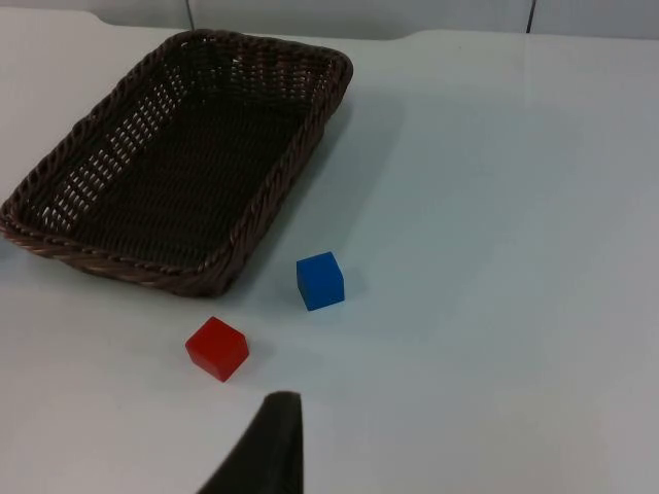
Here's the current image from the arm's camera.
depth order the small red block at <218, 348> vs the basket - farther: The basket
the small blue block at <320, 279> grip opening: 4 cm
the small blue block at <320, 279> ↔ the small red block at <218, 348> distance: 9 cm
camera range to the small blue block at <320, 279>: 46 cm
